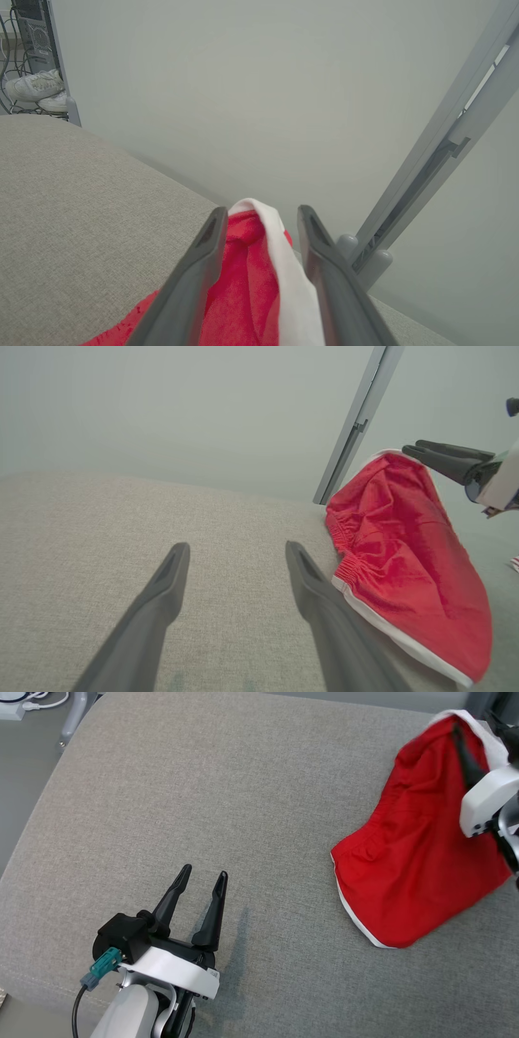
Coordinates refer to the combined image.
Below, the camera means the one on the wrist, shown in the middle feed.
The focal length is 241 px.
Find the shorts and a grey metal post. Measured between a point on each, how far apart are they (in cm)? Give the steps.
Shorts: at (399, 556), depth ≈ 24.6 cm
Grey metal post: at (354, 427), depth ≈ 65.6 cm
Gap across the image ≈ 34.5 cm
Depth gap = 65.6 - 24.6 = 41.0 cm
Distance = √(gap across the image² + depth gap²) = √(34.5² + 41.0²) = 53.6 cm
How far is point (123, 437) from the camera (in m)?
0.61
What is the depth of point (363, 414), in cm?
63.3
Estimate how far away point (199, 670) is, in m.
0.16
